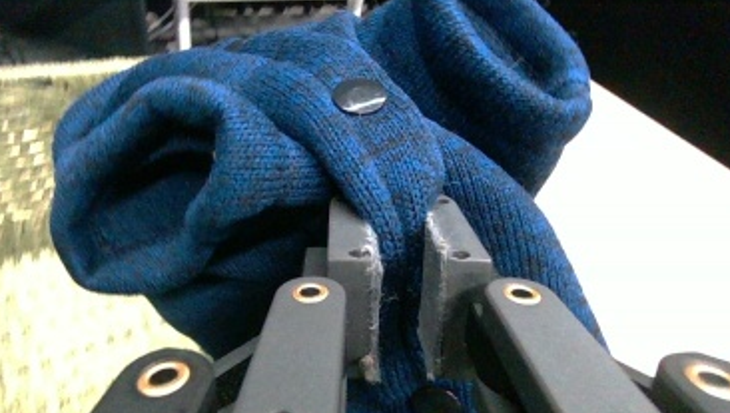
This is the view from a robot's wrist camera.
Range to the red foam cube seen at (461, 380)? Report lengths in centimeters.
I can't see the red foam cube here.
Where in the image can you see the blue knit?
(328, 148)
